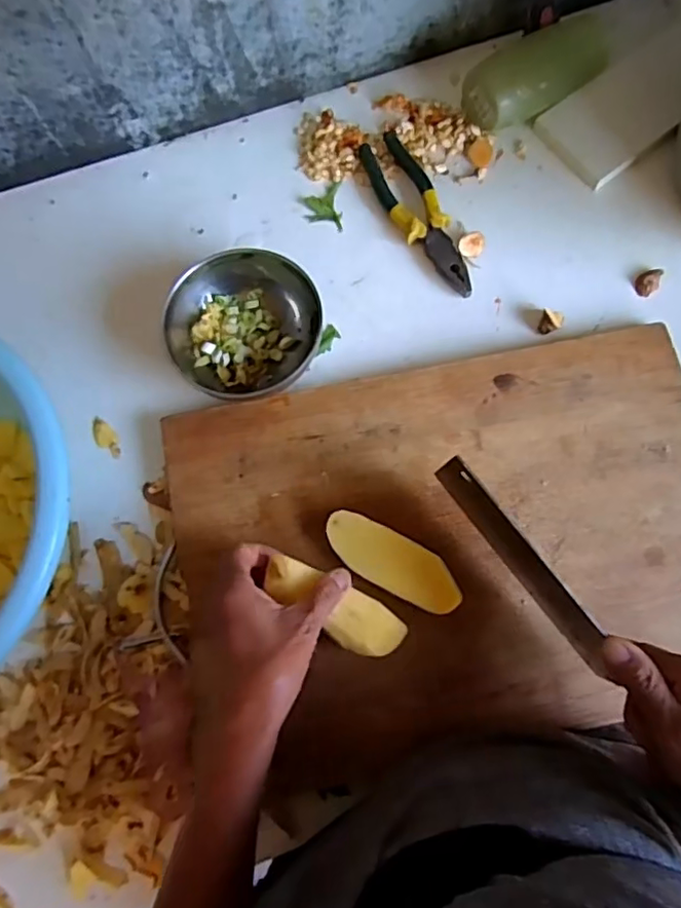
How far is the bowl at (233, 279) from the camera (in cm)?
57.4
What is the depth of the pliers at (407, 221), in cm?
62.7
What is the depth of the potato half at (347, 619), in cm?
47.7
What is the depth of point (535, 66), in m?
0.607
